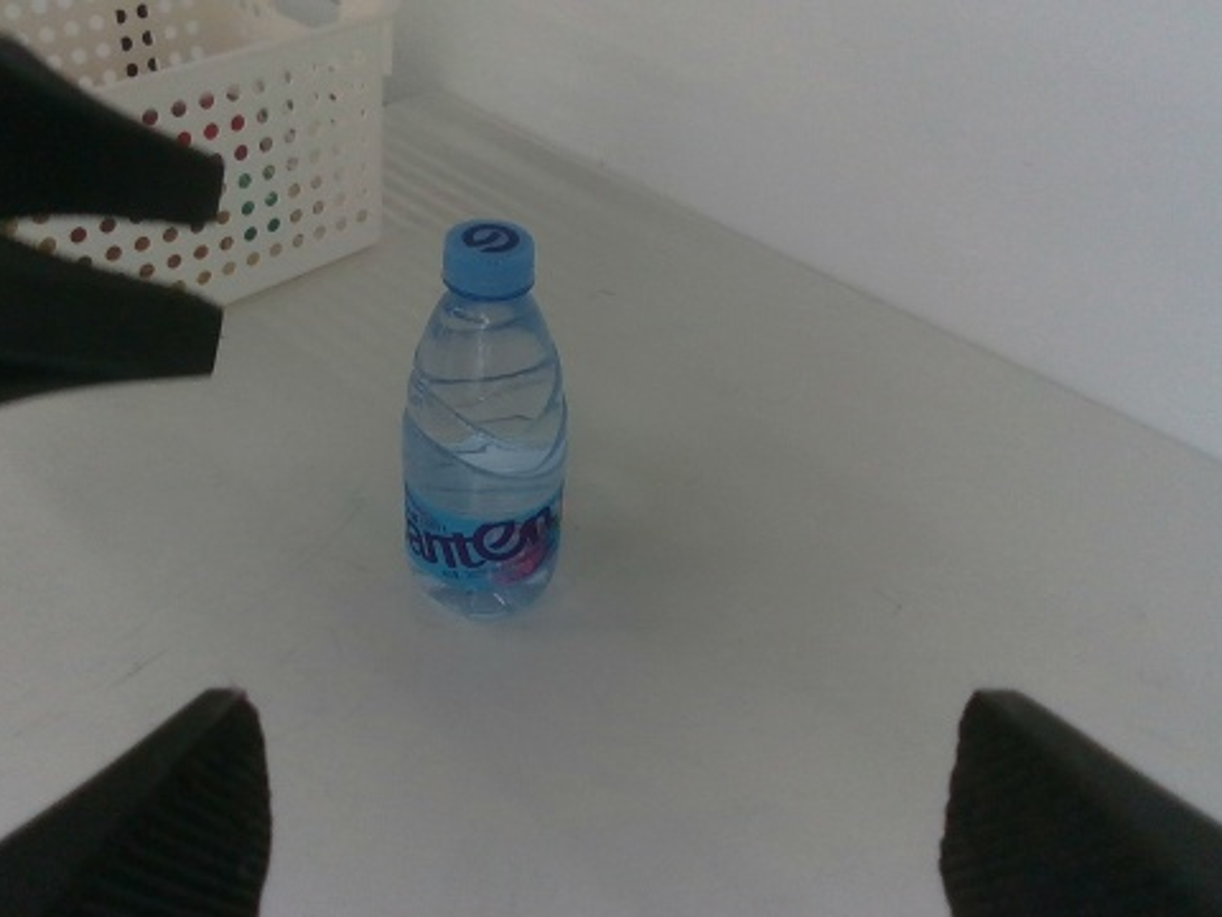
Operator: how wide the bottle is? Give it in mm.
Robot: 59
